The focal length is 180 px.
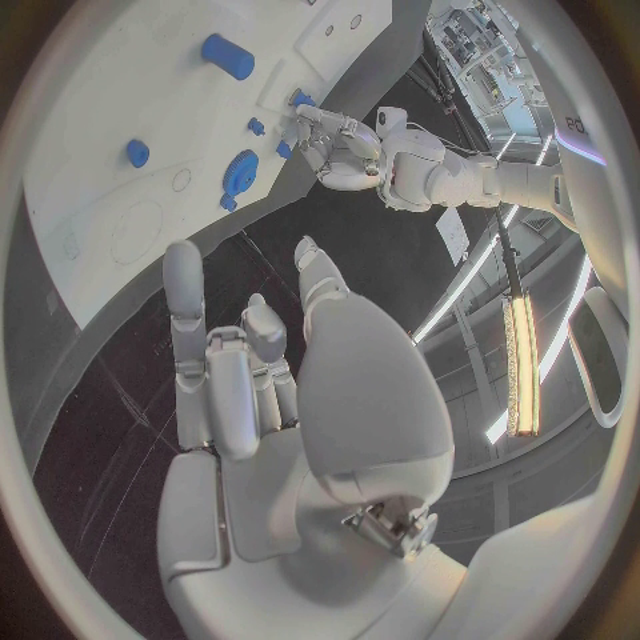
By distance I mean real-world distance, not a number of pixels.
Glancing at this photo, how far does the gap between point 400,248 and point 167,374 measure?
1298 mm

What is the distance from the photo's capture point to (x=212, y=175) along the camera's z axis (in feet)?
0.58

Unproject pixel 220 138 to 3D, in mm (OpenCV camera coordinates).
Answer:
(-101, -159, 142)

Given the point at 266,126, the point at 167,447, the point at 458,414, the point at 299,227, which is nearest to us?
the point at 266,126

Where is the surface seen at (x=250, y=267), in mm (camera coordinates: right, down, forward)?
(-361, -239, 970)

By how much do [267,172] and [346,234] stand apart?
2.518ft

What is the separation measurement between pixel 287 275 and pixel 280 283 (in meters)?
0.07

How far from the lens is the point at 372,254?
1.03m

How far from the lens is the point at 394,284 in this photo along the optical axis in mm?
1087

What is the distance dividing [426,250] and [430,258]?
2.18 inches

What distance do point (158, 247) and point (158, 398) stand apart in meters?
0.58

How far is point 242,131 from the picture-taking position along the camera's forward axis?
0.16 m

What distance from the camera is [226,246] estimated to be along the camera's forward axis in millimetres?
861

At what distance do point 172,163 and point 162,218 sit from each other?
55 millimetres

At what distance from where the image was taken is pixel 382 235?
3.222 ft

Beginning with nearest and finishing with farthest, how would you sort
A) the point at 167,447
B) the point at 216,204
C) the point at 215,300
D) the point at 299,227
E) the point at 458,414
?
the point at 216,204
the point at 167,447
the point at 215,300
the point at 299,227
the point at 458,414

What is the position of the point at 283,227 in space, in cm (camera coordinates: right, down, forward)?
(-17.7, -43.5, 99.5)

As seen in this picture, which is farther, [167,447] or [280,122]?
[167,447]

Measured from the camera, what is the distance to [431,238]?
95.6cm

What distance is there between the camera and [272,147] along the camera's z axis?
0.804 ft

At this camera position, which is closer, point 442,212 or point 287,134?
point 287,134

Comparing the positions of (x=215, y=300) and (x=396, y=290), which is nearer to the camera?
(x=215, y=300)

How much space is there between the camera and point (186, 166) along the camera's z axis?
12.8 cm
